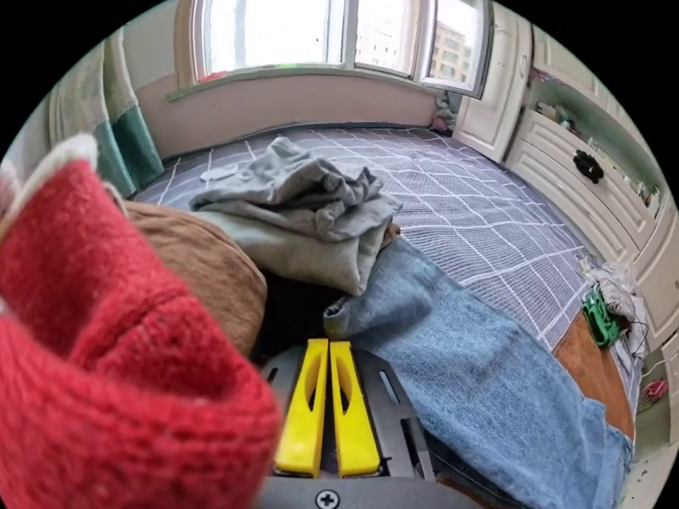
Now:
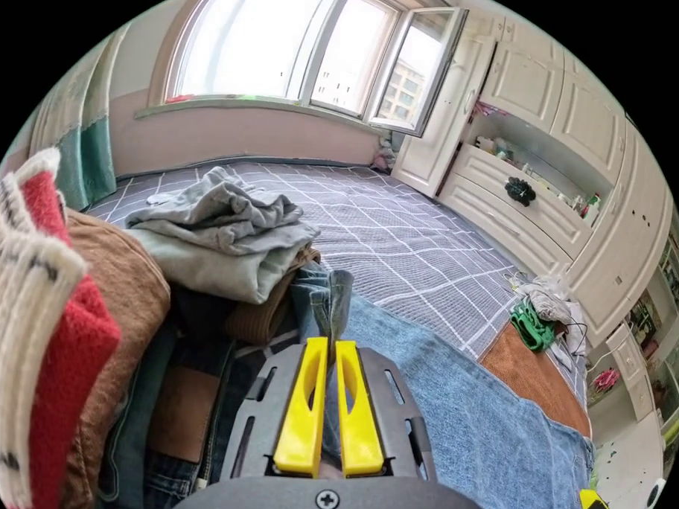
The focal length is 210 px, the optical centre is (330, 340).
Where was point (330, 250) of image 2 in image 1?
[407, 222]
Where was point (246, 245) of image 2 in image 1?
[343, 229]
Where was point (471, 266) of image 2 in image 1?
[545, 244]
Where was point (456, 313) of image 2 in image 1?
[533, 298]
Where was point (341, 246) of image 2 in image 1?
[417, 218]
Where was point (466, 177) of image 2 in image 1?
[532, 144]
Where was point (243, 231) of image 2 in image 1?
[337, 212]
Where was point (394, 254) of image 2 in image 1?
[470, 226]
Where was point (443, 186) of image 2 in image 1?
[509, 151]
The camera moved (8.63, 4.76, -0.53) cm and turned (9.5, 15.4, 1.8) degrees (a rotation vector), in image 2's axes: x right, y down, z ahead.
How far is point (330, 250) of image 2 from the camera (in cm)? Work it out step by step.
Same point in image 1: (407, 222)
Lens distortion: too large to triangulate
Depth ≈ 92.6 cm
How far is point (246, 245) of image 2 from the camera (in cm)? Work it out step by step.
Same point in image 1: (343, 229)
Lens distortion: too large to triangulate
Depth ≈ 36.4 cm
